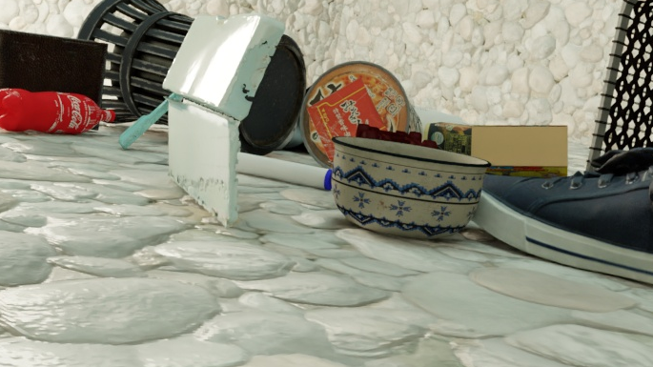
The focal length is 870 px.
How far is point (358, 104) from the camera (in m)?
0.919
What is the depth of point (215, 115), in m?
0.590
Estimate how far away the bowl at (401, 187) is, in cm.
62.9
